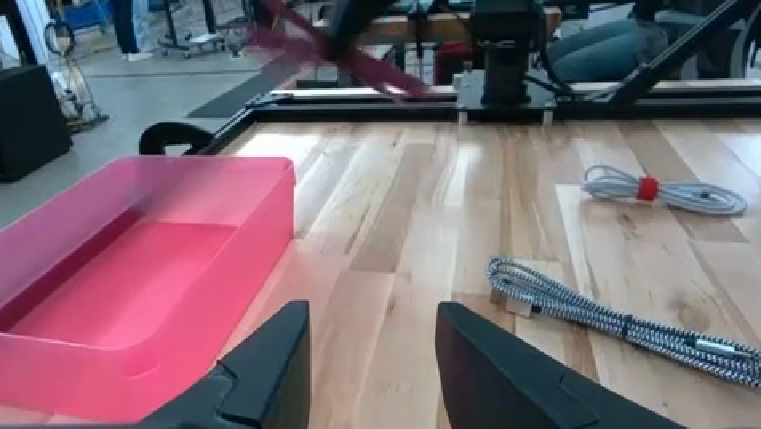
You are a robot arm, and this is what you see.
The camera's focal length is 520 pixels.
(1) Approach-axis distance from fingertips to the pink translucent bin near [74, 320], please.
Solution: 23.8 cm.
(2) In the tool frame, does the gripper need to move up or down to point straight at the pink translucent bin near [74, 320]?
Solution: Down.
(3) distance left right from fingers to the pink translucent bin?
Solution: Left: 20.6 cm.
